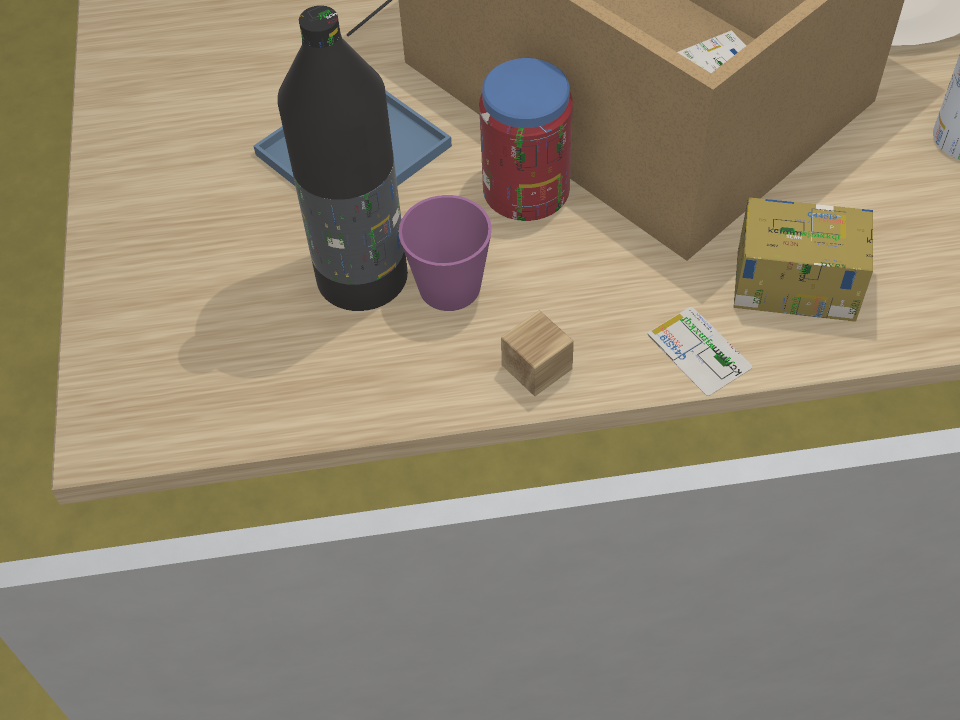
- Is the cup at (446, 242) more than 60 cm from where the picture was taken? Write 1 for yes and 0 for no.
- 1
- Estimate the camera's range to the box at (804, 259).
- ~114.3 cm.
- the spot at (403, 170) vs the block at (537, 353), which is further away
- The spot at (403, 170).
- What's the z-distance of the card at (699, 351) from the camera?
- ~118.1 cm.
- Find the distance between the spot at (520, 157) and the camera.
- ~119.9 cm.
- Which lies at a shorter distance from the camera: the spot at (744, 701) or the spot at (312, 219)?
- The spot at (312, 219).
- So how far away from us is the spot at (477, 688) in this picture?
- ~119.5 cm.
